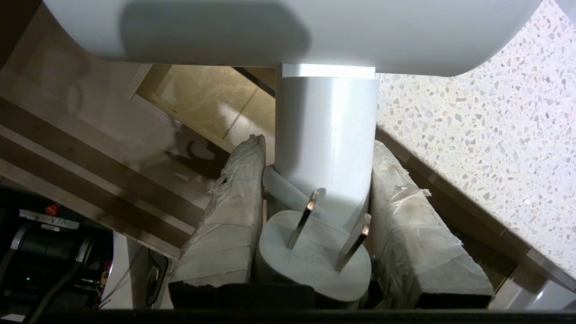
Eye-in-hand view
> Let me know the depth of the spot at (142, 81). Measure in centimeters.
58.0 cm
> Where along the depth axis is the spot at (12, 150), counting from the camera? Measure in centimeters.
50.2 cm
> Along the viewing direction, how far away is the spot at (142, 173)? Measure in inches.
23.6 in
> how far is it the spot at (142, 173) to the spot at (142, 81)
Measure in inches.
7.4 in
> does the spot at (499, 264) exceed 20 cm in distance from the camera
Yes
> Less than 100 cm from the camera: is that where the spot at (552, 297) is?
Yes
